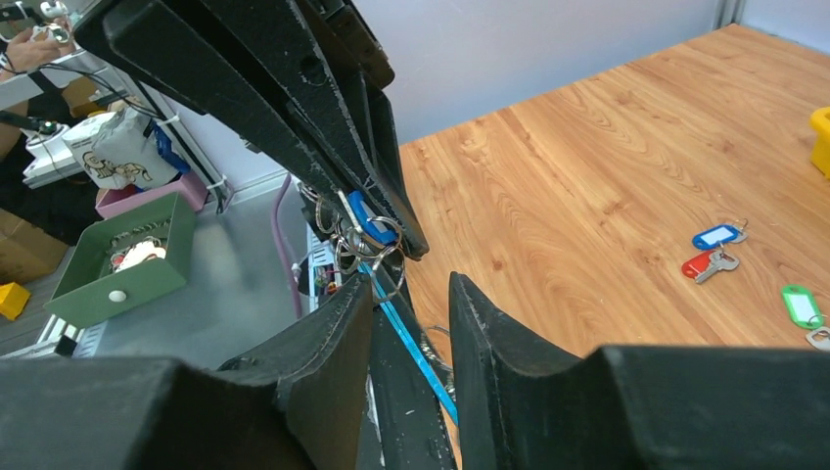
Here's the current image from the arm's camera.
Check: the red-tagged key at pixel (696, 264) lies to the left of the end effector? No.
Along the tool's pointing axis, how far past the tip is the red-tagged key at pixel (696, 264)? The red-tagged key at pixel (696, 264): 178 millimeters.
